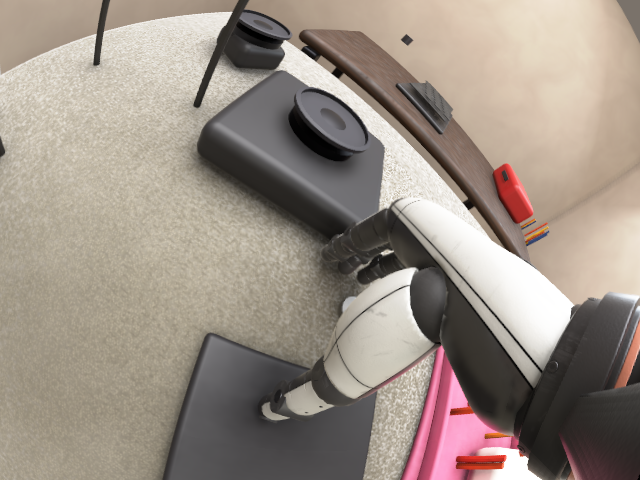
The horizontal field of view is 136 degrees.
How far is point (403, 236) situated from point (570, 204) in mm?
2845

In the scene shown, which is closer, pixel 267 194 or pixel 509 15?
pixel 267 194

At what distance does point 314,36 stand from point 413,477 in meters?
1.059

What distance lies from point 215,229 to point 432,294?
0.202 metres

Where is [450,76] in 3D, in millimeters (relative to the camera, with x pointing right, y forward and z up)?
(978, 1591, 1225)

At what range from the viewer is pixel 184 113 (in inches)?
10.66

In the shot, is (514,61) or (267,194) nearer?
(267,194)

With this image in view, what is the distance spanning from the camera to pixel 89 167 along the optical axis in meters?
0.179

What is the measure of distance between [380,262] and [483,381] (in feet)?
0.666

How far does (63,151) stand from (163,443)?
0.886 feet

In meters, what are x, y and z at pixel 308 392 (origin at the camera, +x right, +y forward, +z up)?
(-0.006, 0.130, -0.083)

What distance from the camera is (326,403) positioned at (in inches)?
4.88

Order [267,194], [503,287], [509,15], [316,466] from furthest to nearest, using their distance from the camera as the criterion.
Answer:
[509,15], [267,194], [316,466], [503,287]

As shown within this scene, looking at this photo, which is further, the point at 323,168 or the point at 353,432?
the point at 323,168

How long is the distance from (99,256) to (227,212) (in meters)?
0.129

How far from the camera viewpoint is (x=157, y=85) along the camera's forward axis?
0.263m

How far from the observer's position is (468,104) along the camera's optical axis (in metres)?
1.676

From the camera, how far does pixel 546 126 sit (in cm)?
147.0

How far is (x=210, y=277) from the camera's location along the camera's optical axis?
214 millimetres

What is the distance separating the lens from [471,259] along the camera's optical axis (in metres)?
0.087

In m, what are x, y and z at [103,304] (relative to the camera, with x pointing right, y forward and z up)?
(-0.161, 0.151, -0.048)

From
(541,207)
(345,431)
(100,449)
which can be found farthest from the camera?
(541,207)

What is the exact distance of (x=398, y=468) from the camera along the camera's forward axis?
21.7cm
